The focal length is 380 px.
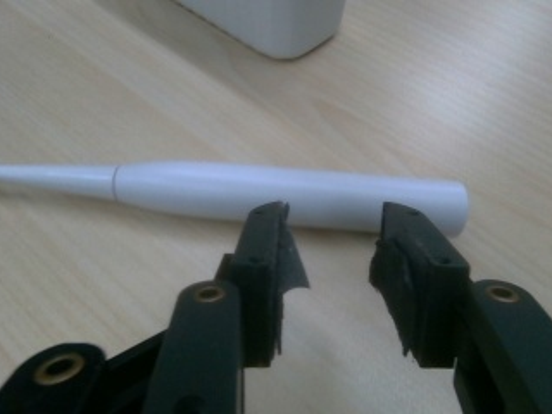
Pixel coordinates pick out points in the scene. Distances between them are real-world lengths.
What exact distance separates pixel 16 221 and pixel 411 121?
20.4 centimetres

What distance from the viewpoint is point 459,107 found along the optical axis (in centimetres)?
22.2

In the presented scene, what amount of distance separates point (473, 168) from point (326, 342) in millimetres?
126

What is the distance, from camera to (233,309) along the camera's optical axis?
0.217 ft

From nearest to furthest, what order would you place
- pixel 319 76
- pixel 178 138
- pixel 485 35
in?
pixel 178 138, pixel 319 76, pixel 485 35

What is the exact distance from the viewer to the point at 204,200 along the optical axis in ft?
0.53

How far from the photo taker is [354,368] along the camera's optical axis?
0.14 meters

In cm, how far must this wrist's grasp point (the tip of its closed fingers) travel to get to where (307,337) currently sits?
5.7

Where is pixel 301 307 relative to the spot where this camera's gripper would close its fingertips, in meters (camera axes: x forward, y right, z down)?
(0.041, -0.005, 0.035)

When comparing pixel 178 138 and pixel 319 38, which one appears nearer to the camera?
pixel 178 138

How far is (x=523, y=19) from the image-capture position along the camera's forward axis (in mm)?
281

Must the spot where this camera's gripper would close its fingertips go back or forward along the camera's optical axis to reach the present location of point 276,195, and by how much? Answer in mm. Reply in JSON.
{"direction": "forward", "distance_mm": 47}

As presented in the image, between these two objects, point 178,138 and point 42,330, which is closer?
point 42,330

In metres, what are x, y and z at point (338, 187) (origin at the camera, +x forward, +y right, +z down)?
(0.159, 0.027, -0.008)

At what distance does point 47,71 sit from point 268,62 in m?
0.13

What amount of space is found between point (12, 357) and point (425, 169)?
0.20 metres

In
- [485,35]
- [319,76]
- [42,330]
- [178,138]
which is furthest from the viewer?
[485,35]

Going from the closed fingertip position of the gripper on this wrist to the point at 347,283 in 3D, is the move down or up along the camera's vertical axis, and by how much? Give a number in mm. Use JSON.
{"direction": "down", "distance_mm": 26}

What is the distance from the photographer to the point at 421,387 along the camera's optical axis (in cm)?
13.8

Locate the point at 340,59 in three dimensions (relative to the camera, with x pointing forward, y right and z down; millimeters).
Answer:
(240, 42, -96)

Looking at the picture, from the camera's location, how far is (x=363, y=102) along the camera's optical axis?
8.65 inches

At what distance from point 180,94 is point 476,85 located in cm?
18.6

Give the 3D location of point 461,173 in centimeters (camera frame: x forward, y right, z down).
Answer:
(19.5, 9.9, -1.8)

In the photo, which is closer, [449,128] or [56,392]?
[56,392]

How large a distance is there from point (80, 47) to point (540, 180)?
0.28 metres

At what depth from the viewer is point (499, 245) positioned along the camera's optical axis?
0.17 meters

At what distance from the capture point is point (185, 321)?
0.06 m
